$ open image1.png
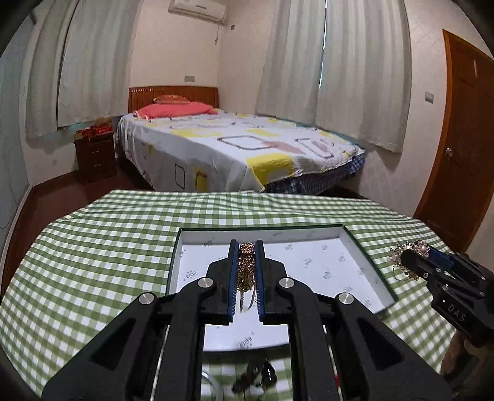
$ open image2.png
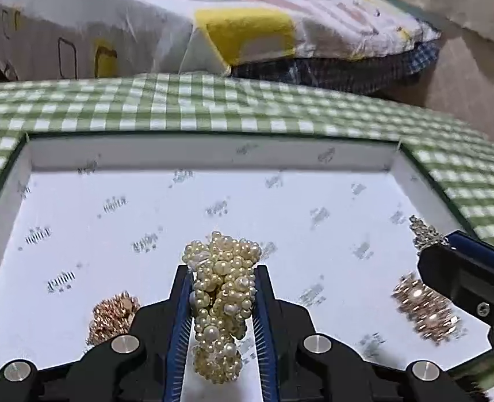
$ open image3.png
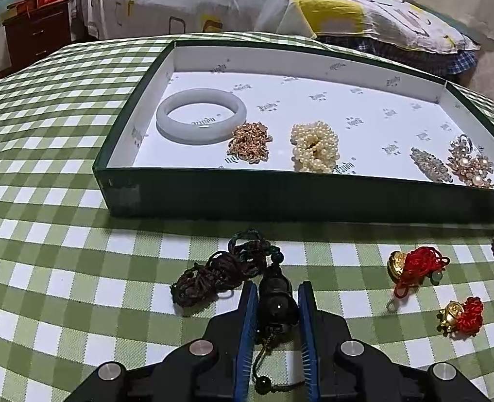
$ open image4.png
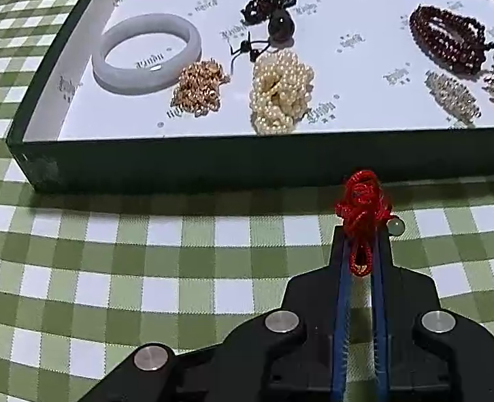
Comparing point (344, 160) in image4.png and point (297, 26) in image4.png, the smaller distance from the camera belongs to point (344, 160) in image4.png.
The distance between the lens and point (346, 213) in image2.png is 27 cm.
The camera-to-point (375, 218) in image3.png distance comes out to 16 cm.
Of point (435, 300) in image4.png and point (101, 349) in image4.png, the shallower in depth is point (435, 300) in image4.png.
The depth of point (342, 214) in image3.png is 16 cm.
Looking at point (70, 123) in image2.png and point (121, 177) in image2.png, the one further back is point (70, 123) in image2.png.
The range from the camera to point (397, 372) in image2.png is 7 cm.
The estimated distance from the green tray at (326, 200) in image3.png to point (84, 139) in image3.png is 18 cm.
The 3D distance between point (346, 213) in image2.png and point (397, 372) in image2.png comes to 20 cm.
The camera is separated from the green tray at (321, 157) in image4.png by 17 cm.
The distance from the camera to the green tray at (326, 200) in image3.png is 15 cm.
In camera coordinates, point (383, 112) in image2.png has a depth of 51 cm.
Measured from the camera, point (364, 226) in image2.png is 26 cm away.
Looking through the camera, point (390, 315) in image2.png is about 20 cm away.
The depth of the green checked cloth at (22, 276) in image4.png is 16 cm.
